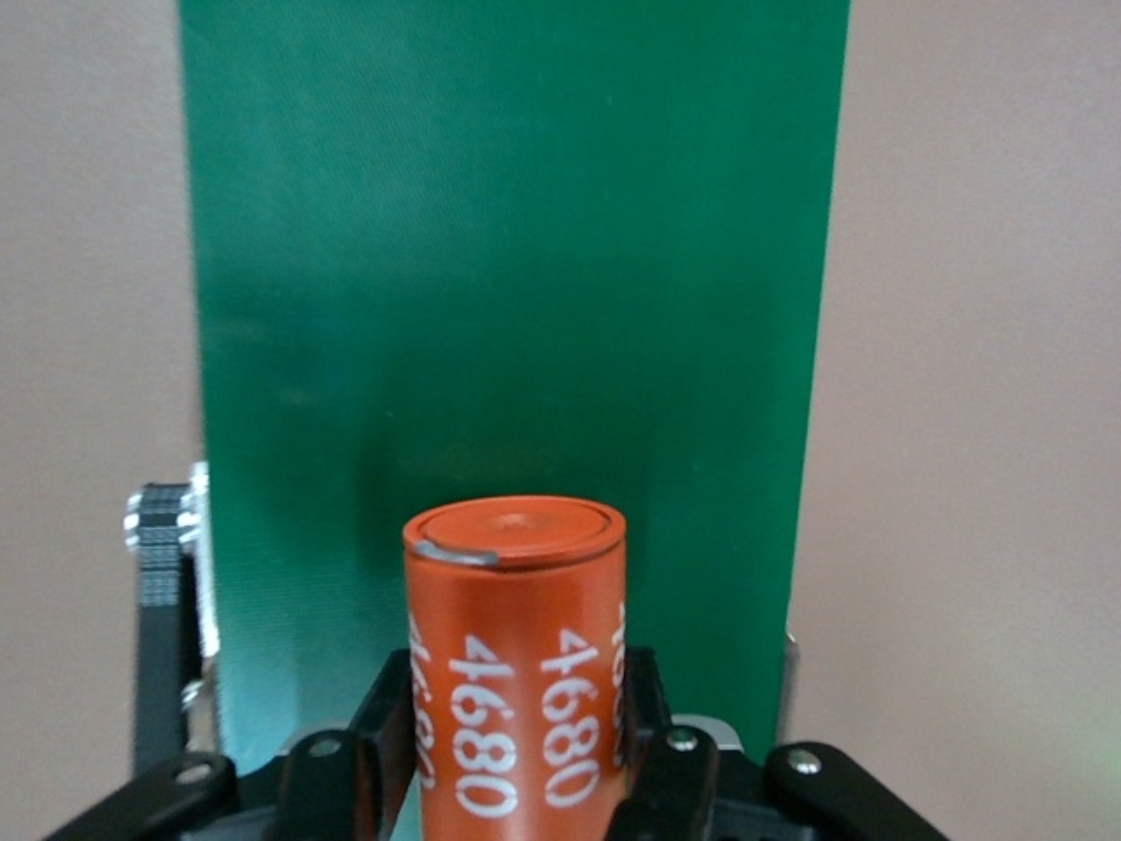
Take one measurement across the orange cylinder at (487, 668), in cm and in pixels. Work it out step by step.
Physical size ≈ 4.1 cm
Edges: (412, 668), (622, 668)
Size in the image = 622 - 412 = 210 px
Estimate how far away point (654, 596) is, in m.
0.181
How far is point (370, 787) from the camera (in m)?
0.117
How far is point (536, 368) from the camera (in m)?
0.163
